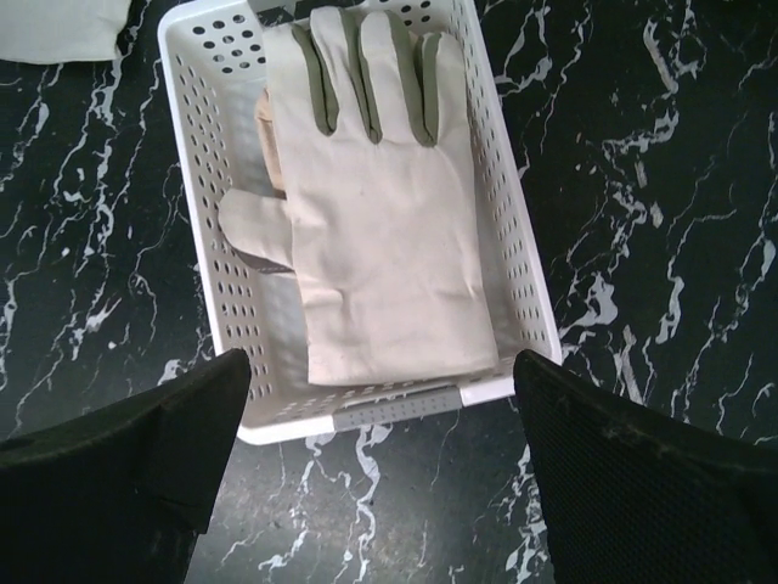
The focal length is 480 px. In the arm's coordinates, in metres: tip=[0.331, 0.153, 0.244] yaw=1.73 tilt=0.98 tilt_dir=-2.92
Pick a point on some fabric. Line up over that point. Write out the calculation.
Fabric: pixel (379, 206)
Where the gripper would land: (408, 355)
Error right in the image ≈ -0.020 m
Error up in the image ≈ 0.103 m
Image right, in the arm's axes = (cos(yaw), sin(yaw)) = (cos(1.73), sin(1.73)) = (-0.159, 0.987)
Image up, in the arm's axes = (-sin(yaw), cos(yaw)) = (-0.987, -0.159)
Move = error right × image right + error up × image up = -0.020 × (-0.159, 0.987) + 0.103 × (-0.987, -0.159) = (-0.098, -0.036) m
New position = tip + move = (0.331, 0.153) + (-0.098, -0.036) = (0.233, 0.117) m
Distance to move = √((-0.098)² + (-0.036)²) = 0.104 m
Lined up before moving (within 0.02 m)? 0.104 ≥ 0.02, so no
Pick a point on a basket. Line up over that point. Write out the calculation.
Basket: pixel (212, 49)
Where the gripper would land: (408, 355)
Error right in the image ≈ -0.144 m
Error up in the image ≈ 0.224 m
Image right, in the arm's axes = (cos(yaw), sin(yaw)) = (cos(1.73), sin(1.73)) = (-0.159, 0.987)
Image up, in the arm's axes = (-sin(yaw), cos(yaw)) = (-0.987, -0.159)
Move = error right × image right + error up × image up = -0.144 × (-0.159, 0.987) + 0.224 × (-0.987, -0.159) = (-0.198, -0.178) m
New position = tip + move = (0.331, 0.153) + (-0.198, -0.178) = (0.133, -0.025) m
Distance to move = √((-0.198)² + (-0.178)²) = 0.266 m
Lined up before moving (within 0.02 m)? 0.266 ≥ 0.02, so no
